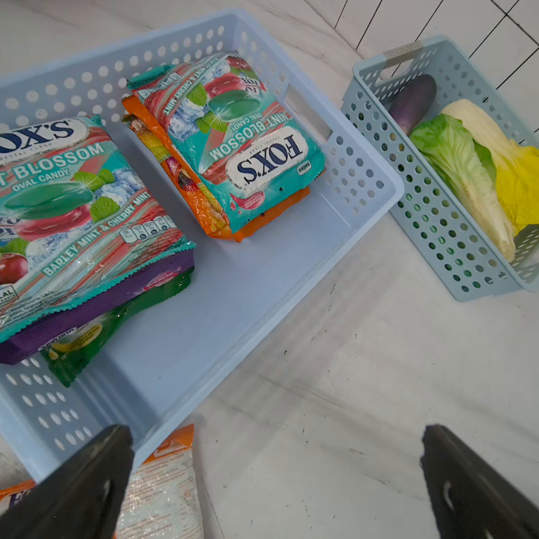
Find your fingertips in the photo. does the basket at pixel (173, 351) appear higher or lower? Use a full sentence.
The basket at pixel (173, 351) is higher in the photo.
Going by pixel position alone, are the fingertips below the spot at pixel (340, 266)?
Yes.
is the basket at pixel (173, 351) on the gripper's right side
No.
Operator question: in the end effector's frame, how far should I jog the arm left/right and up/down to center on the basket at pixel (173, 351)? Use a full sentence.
Aligning the claw with the basket at pixel (173, 351) in the gripper's own frame takes 3.6 inches left and 3.5 inches down.
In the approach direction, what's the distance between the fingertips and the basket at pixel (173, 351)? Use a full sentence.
Along the gripper's pointing direction, the basket at pixel (173, 351) lies ahead of the fingertips by 5.6 inches.
